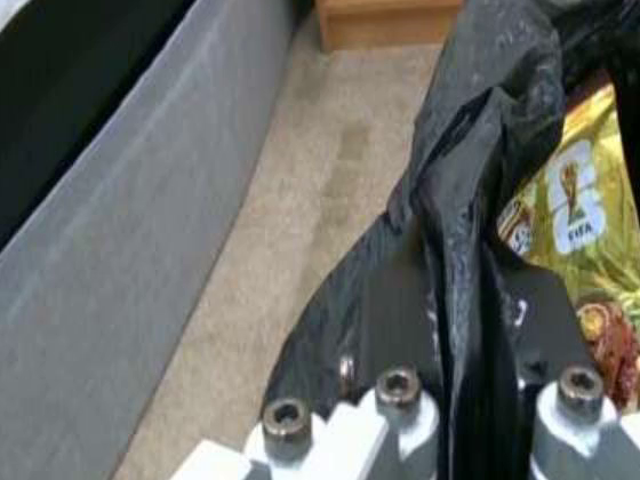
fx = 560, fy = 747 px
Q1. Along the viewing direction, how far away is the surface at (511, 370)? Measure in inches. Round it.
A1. 4 in

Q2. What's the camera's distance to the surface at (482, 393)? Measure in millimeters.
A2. 104 mm

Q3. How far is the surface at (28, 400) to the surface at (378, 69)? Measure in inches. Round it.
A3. 26 in

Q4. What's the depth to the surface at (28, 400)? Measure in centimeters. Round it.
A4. 46 cm

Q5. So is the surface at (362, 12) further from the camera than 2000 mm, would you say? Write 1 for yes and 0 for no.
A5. 0

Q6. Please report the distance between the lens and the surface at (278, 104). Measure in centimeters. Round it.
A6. 93 cm

